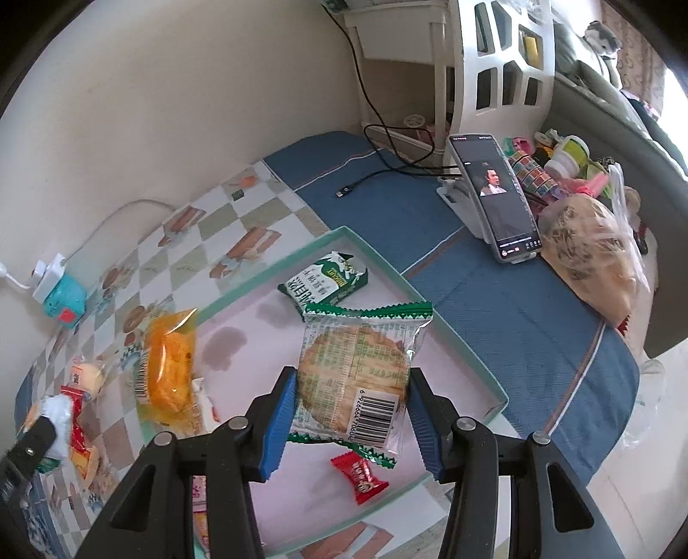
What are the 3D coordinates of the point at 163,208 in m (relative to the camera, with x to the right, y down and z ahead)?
(-0.358, -0.183, 0.395)

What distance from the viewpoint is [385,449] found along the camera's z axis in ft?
0.322

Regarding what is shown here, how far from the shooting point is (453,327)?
0.763ft

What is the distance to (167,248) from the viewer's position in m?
0.356

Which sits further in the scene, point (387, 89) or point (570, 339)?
point (387, 89)

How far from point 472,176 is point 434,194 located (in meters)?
0.086

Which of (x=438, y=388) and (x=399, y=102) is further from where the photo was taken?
(x=399, y=102)

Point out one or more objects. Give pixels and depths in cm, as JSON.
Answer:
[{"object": "tray", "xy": [446, 373], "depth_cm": 20.8}, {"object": "cracker pack", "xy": [357, 370], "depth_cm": 10.8}]

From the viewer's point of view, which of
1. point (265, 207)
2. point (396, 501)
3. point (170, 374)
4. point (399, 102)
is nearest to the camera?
point (396, 501)

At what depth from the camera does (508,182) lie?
0.248m

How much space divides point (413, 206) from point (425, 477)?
302 mm

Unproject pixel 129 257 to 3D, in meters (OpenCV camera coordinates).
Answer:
(-0.416, -0.087, 0.368)

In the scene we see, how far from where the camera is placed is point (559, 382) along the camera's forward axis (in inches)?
7.28

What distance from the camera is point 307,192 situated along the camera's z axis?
362mm

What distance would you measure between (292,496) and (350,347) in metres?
0.156

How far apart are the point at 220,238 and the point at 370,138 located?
0.339 metres

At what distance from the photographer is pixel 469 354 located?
0.621ft

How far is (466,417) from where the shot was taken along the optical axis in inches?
2.97
